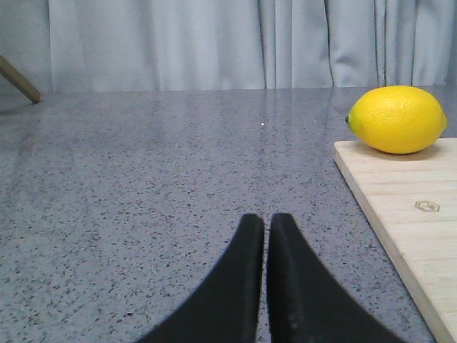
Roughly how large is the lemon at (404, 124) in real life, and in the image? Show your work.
Real span ≈ 7.2 cm
Edges: (370, 90), (426, 146)
Span in the image = √((426 − 370)² + (146 − 90)²) = 79 px
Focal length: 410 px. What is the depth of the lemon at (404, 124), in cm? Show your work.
Distance = focal length × real span / span in the image = 410 × 7.2 / 79 = 37.4 cm
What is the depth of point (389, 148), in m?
0.38
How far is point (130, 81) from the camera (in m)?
0.72
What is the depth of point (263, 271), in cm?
20.0
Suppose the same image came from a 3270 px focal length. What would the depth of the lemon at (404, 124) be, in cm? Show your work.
Distance = focal length × real span / span in the image = 3270 × 7.2 / 79 = 298.0 cm
